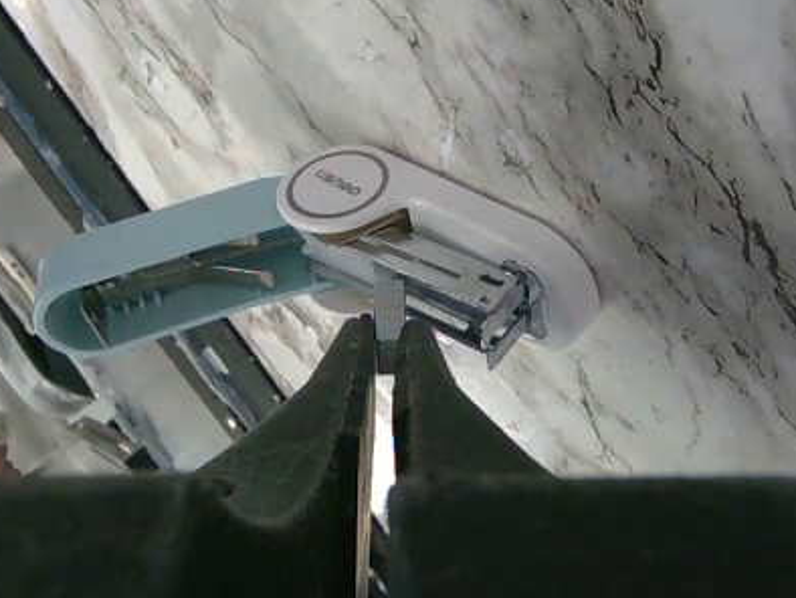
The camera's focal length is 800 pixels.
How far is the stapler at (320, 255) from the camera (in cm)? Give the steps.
Physical size ≈ 9.4 cm
Edges: (64, 242), (589, 269)
Size in pixels = √((589 - 64)² + (269 - 242)²) = 526 px
Depth = focal length · physical size / size in pixels = 800 · 9.4 / 526 = 14.3 cm
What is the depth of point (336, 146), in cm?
18.1
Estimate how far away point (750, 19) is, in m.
0.094
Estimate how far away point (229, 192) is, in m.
0.154
